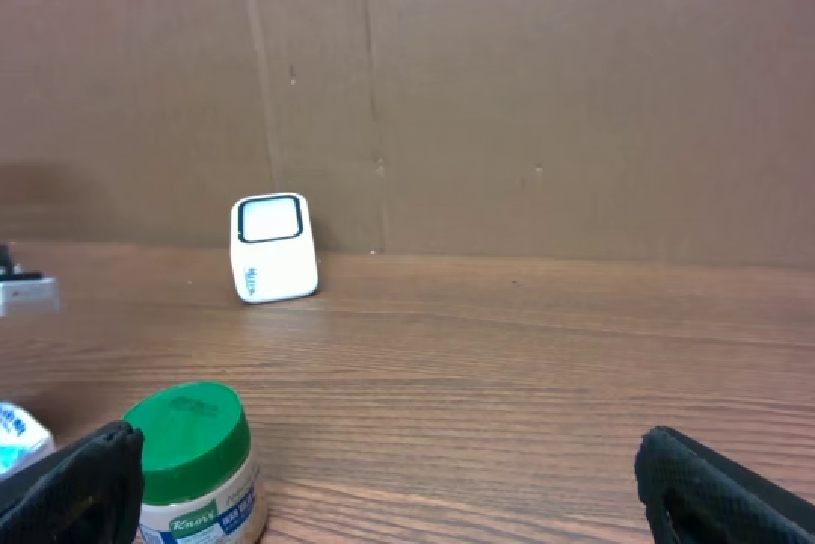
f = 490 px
Q: Compute the lateral displacement of the jar from the center of the fingertips. Roughly is fine. Tell me briefly.
A: Roughly 101 mm to the left for the jar.
Q: Tell me the distance from the viewpoint to the jar. Roughly is fine. Tell me briefly.
A: Somewhere near 241 mm.
Q: camera image wise should i go up or down to be aiming at the jar
Tell me briefly.
A: Down from the camera's view.
